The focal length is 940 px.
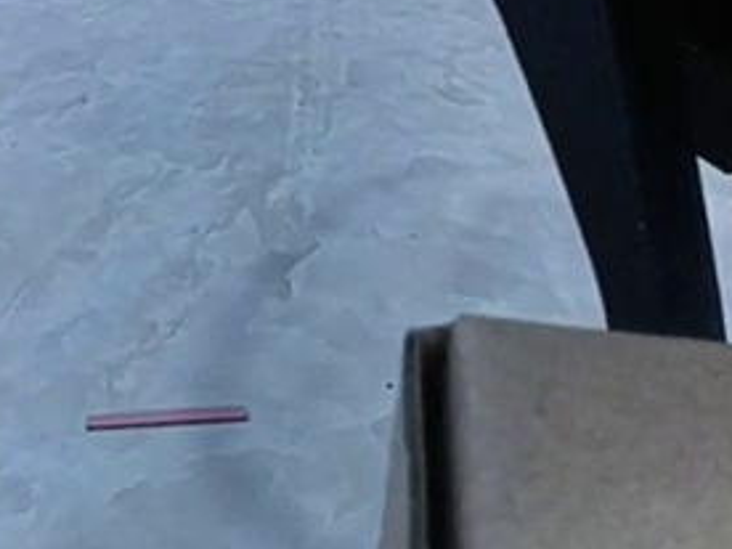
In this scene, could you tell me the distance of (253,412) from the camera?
202mm

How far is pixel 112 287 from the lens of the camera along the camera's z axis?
23.6 cm

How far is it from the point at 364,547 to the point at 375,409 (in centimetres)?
4.0

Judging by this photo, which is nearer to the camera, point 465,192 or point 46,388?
point 46,388

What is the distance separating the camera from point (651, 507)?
63mm

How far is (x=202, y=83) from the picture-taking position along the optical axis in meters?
0.348

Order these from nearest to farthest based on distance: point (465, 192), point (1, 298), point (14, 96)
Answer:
point (1, 298) → point (465, 192) → point (14, 96)

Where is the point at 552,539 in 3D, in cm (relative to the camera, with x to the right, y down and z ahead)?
(1.3, 1.8, 6.1)

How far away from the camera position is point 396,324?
0.765 ft

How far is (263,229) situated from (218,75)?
0.384ft

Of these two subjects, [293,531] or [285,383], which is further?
[285,383]

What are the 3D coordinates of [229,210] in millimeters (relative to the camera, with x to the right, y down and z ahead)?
(-40, -19, 272)

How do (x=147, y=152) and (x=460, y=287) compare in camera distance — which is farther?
(x=147, y=152)

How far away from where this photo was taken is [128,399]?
0.663 ft

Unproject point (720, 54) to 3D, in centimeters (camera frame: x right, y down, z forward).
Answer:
(4.1, -2.6, 10.2)

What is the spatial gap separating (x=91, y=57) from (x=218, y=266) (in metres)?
0.162

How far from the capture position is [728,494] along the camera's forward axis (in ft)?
0.212

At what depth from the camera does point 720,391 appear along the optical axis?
0.072 m

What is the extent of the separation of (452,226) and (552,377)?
0.206 metres

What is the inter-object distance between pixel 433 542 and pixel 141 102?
29.3 cm

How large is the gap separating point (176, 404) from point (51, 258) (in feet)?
0.225

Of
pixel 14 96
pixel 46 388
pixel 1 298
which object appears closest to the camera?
pixel 46 388

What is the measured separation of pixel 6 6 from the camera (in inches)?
16.29
